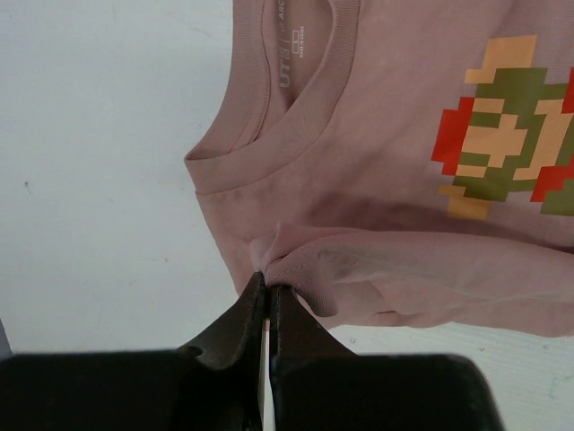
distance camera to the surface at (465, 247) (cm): 17.5
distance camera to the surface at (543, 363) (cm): 22.3
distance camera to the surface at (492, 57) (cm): 16.8
